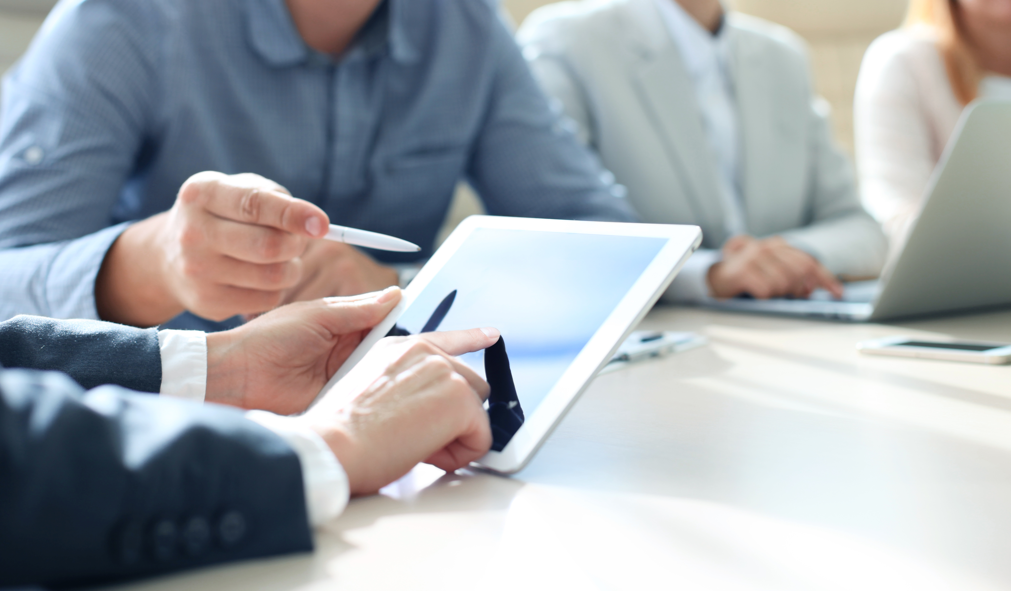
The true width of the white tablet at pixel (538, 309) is 14.0cm.
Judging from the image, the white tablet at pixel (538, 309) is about 28.4cm long.
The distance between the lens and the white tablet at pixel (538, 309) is 75.2cm.
